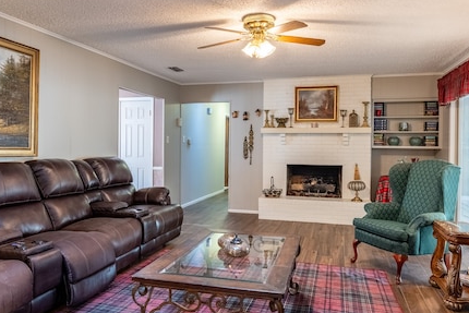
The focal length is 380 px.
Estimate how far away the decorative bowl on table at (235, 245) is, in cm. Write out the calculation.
Edge pixels: (218, 244), (249, 244)
Physical span ~ 24.9 cm
Apparent span = 249 - 218 = 31 px
Distance from the camera = focal length * physical span / apparent span = 380 * 24.9 / 31 = 305.2 cm
